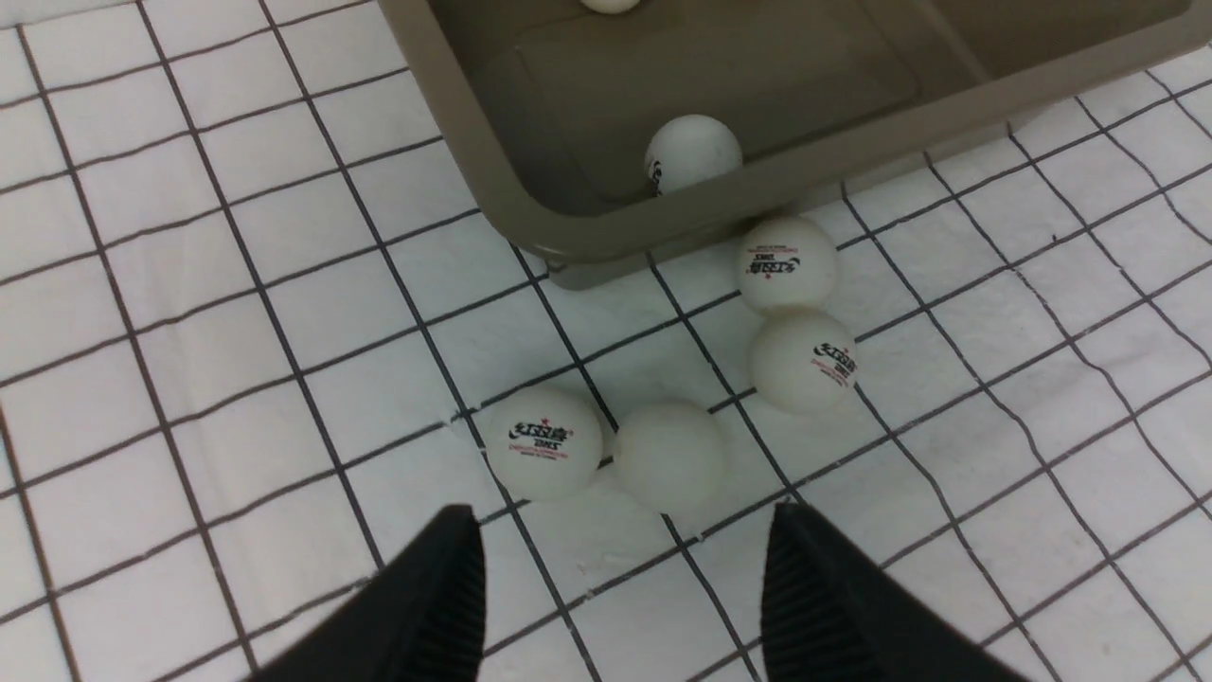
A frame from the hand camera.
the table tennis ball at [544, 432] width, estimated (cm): 3.8
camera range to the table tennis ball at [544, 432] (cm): 27.2
